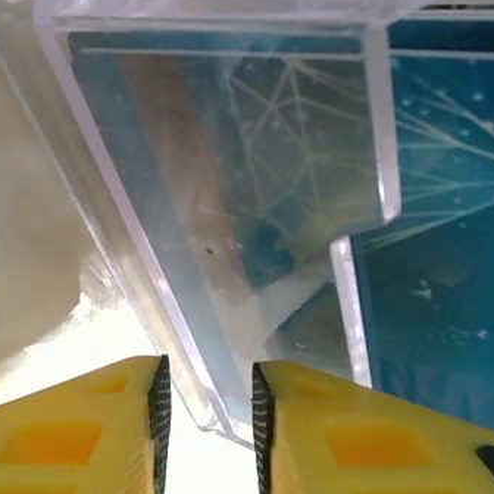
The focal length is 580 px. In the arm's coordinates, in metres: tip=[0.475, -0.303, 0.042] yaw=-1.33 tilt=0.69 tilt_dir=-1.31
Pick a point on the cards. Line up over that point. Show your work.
Cards: at (484, 256)
Spot straight below the gripper: (166, 340)
Offset right in the image: about 0.008 m
Offset up in the image: about 0.039 m
Image right, in the arm's axes = (cos(yaw), sin(yaw)) = (cos(-1.33), sin(-1.33)) = (0.238, -0.971)
Image up, in the arm's axes = (-sin(yaw), cos(yaw)) = (0.971, 0.238)
Move = offset right * image right + offset up * image up = 0.008 * (0.238, -0.971) + 0.039 * (0.971, 0.238) = (0.040, 0.002) m
New position = tip + move = (0.475, -0.303) + (0.040, 0.002) = (0.515, -0.301) m
Distance to move = sqrt(0.040^2 + 0.002^2) = 0.040 m
Lined up to begin with (within 0.02 m)? 0.040 >= 0.02, so no
